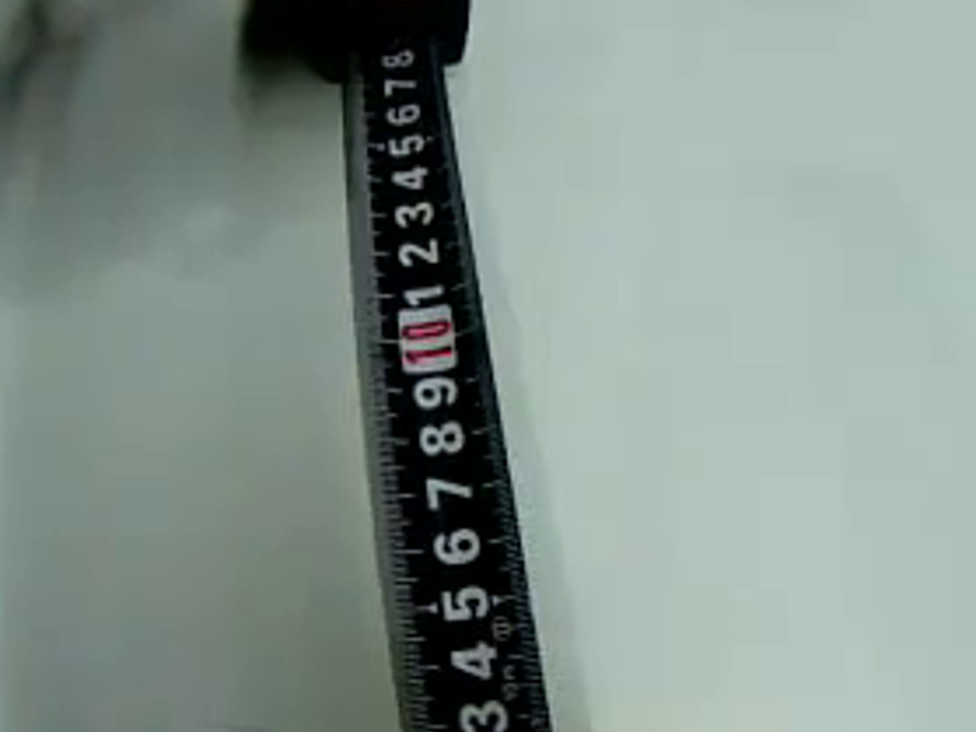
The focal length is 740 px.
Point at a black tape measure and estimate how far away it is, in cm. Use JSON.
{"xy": [463, 639], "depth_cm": 11.7}
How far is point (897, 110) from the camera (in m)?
0.171
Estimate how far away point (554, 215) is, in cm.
16.1
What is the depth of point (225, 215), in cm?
16.5
